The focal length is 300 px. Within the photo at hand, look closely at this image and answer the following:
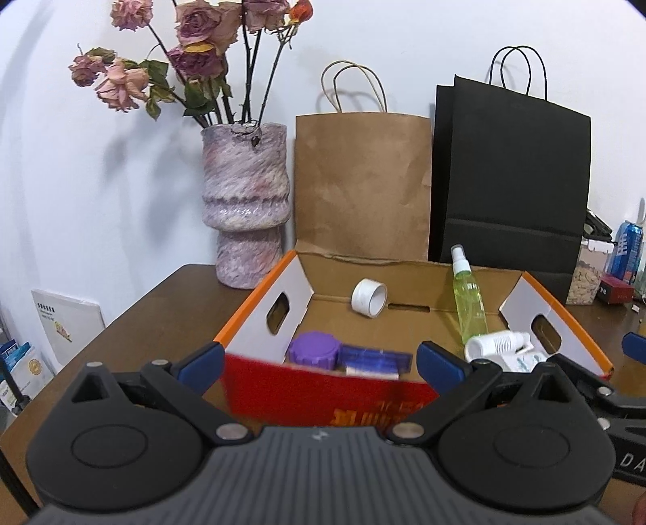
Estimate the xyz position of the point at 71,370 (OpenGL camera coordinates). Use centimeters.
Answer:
(-27.8, -11.2, -23.5)

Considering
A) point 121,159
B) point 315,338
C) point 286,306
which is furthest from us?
point 121,159

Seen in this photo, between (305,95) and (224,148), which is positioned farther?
(305,95)

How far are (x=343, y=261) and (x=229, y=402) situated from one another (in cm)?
23.8

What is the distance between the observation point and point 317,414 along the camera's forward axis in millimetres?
201

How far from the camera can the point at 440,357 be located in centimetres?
11.4

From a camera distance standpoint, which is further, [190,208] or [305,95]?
[190,208]

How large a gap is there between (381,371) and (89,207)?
728mm

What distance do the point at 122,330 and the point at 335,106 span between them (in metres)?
0.453

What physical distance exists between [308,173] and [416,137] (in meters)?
0.170

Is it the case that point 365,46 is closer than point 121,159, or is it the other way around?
point 365,46

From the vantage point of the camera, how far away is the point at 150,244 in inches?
22.45

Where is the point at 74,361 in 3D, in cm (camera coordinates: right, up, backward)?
(-28.6, -10.7, -25.0)

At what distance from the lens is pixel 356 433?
5.9 centimetres

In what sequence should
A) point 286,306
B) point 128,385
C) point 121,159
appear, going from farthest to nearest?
point 121,159 > point 286,306 > point 128,385

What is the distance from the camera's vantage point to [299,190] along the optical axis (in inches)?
17.92

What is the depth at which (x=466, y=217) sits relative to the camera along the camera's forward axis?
37.0cm

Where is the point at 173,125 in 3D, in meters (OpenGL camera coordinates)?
(-0.279, 0.273, -0.474)

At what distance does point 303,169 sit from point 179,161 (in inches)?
9.90

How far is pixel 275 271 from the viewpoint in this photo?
328 mm

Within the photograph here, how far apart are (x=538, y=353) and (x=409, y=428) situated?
0.258 metres

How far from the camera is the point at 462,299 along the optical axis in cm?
32.4

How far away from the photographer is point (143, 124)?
477 mm
